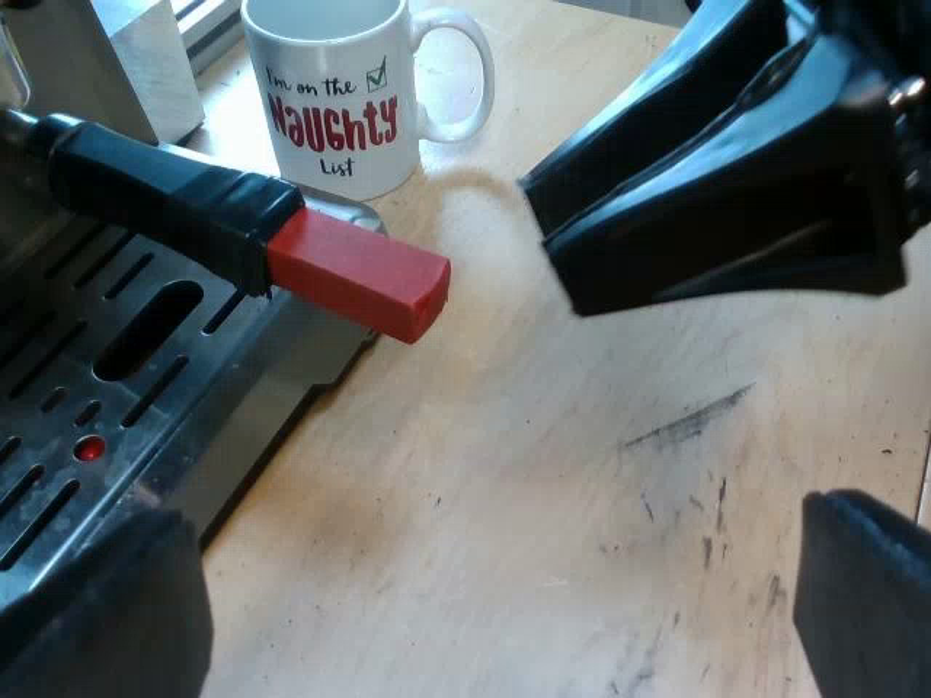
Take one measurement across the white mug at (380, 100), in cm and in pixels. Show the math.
True size ≈ 12.2 cm
Opposite edges: (262, 100), (492, 100)
Size in pixels = 492 - 262 = 230 px
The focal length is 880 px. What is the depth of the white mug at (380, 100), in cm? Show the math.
Distance = focal length × true size / size in pixels = 880 × 12.2 / 230 = 46.7 cm
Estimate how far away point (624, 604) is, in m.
0.331
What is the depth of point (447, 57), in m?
0.575
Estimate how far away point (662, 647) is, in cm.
32.0
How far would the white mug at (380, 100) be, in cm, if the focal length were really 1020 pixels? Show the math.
Distance = focal length × true size / size in pixels = 1020 × 12.2 / 230 = 54.1 cm
